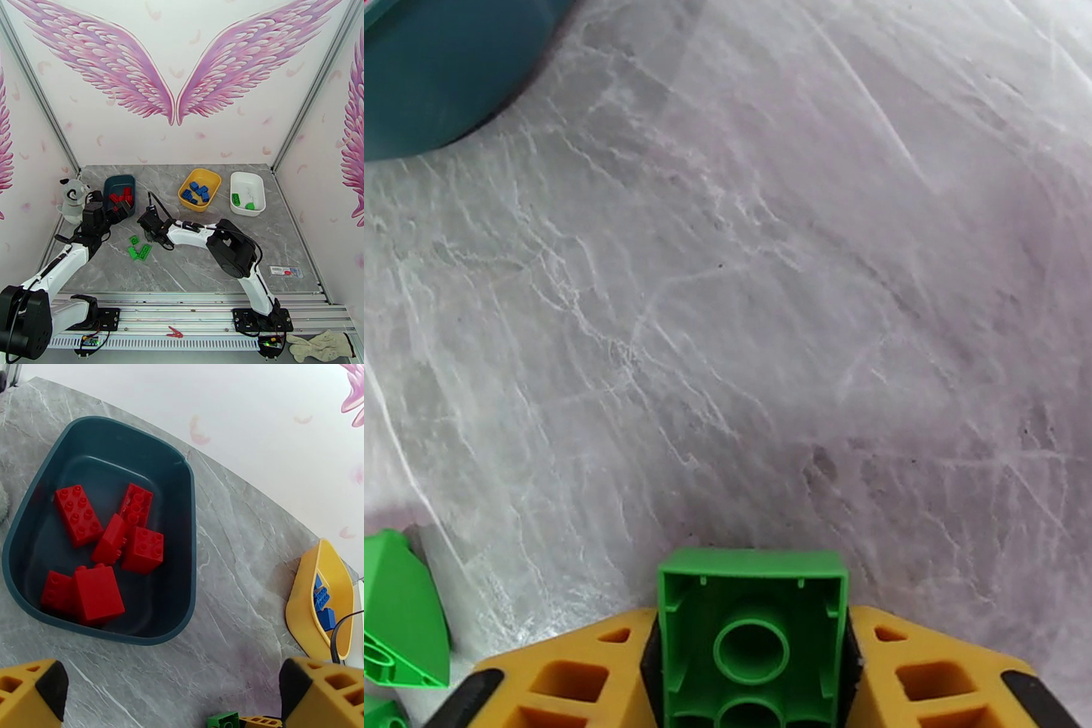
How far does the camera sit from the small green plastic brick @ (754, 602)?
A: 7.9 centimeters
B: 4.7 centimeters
A

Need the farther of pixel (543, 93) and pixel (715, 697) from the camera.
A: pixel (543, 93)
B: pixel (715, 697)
A

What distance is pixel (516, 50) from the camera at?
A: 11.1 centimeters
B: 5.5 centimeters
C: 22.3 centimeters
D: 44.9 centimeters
A

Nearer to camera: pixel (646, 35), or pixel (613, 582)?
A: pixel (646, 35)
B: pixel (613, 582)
B

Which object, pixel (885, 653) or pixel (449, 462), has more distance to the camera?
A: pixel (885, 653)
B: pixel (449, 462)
B

